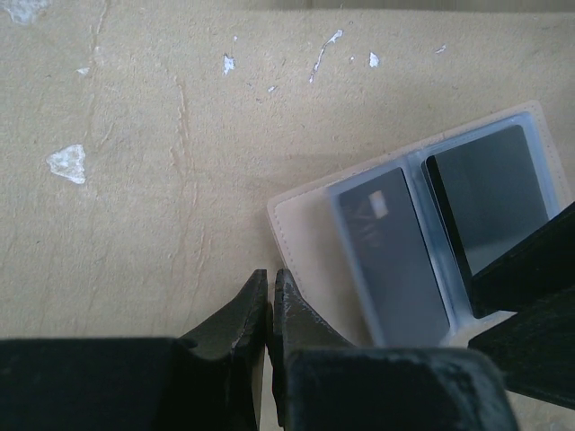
1. depth of the surface at 442,175
Answer in metres. Leave out the unit.
0.168
2. depth of the surface at 33,409
Answer in metres. Leave out the unit.
0.029
3. depth of the surface at 142,255
Answer in metres. Leave out the unit.
0.162
4. depth of the surface at 498,114
Answer in metres. Leave out the unit.
0.183
5. depth of the surface at 199,123
Answer in metres. Leave out the unit.
0.162
